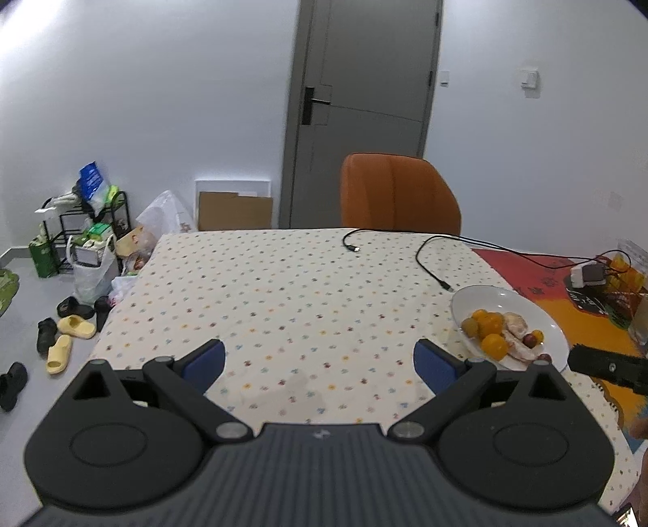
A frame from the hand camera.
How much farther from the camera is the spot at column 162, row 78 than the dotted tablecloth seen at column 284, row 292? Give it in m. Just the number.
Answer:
0.83
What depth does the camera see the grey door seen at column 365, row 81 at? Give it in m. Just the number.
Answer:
1.52
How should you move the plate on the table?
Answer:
Hold it by the rim and keep it level so the food doesn't roll off.
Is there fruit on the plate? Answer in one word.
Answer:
Yes
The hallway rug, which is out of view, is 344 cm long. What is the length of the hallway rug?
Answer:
The hallway rug is 344 cm long.
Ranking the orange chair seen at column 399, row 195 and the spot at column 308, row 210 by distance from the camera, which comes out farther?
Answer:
spot at column 308, row 210
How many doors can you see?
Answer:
There is one door.
